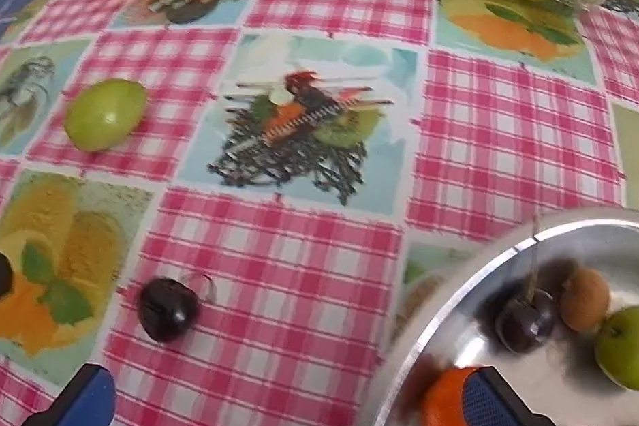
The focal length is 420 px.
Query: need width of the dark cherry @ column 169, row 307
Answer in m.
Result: 0.027m
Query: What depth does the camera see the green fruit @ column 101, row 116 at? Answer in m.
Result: 0.210m
